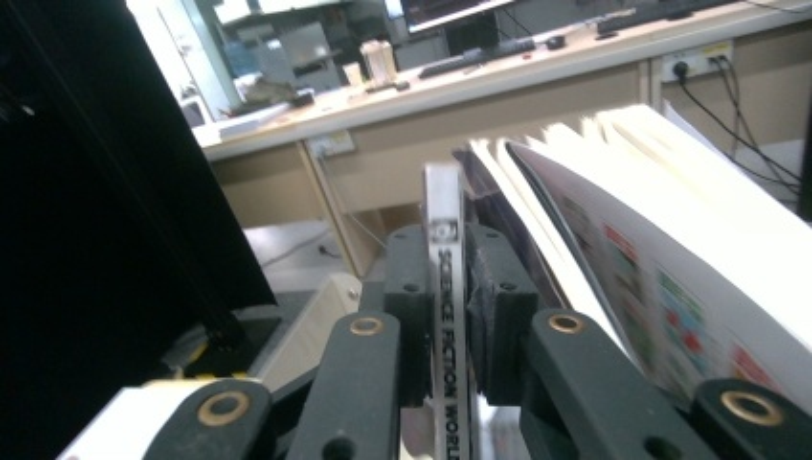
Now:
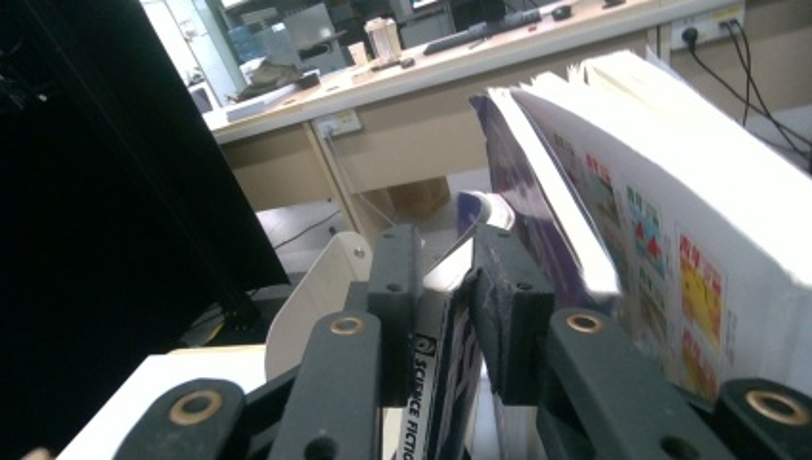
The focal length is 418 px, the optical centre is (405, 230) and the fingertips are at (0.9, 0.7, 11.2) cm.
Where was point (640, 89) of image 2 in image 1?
[666, 153]
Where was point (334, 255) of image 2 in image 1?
[327, 297]
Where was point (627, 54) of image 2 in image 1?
[644, 110]
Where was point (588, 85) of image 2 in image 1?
[608, 143]
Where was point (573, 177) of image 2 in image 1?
[584, 241]
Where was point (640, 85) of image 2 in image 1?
[666, 149]
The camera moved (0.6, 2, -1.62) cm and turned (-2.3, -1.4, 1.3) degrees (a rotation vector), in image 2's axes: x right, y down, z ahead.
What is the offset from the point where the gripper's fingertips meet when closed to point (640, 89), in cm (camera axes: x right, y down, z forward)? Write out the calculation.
Same point in image 1: (666, 153)
Lens distortion: small
Corrected for the turn = (666, 153) rotated by (2.3, 1.4, -1.3) degrees = (681, 128)
Shift in x = 681 − 640 = 41 px
Pixels from centre = 681 − 405 = 276 px
Depth = (focal length × move right − pixels from centre × move ahead) / shift = (418 × 0.6 − 276 × (-1.62)) / 41 = (250.8 − (-447.12)) / 41 = 697.92 / 41 = 17.0 cm
Right of the camera = (x − centre x) × depth / focal length = (640 − 405) × 17.0 / 418 = 9.6 cm
Down from the camera = (y − centre y) × depth / focal length = (89 − 230) × 17.0 / 418 = -5.7 cm
Offset = (right, down, depth) − fingertips = (9.6, -5.7, 17.0) − (0.9, 0.7, 11.2) = (8.7, -6.4, 5.8) cm
Would closing now pinch that exact spot? no
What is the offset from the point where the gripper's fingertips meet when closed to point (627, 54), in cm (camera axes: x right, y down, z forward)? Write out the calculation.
Same point in image 1: (644, 110)
Lens distortion: small
Corrected for the turn = (644, 110) rotated by (2.3, 1.4, -1.3) degrees = (658, 84)
Shift in x = 658 − 627 = 31 px
Pixels from centre = 658 − 405 = 253 px
Depth = (focal length × move right − pixels from centre × move ahead) / shift = (418 × 0.6 − 253 × (-1.62)) / 31 = (250.8 − (-409.86)) / 31 = 660.66 / 31 = 21.3 cm
Right of the camera ≈ 11.4 cm
Down from the camera ≈ -9.1 cm
Offset = (right, down, depth) − fingertips = (11.4, -9.1, 21.3) − (0.9, 0.7, 11.2) = (10.5, -9.8, 10.1) cm
Would closing now pinch that exact spot? no
